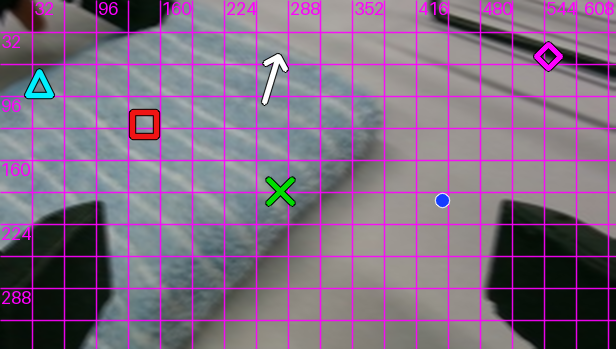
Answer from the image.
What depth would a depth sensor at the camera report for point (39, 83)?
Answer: roughly 192 mm
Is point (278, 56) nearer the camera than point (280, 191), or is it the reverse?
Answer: point (280, 191)
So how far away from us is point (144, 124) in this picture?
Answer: roughly 175 mm
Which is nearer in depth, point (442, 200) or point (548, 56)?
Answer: point (442, 200)
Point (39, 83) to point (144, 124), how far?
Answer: roughly 63 mm
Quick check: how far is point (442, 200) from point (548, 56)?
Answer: roughly 85 mm
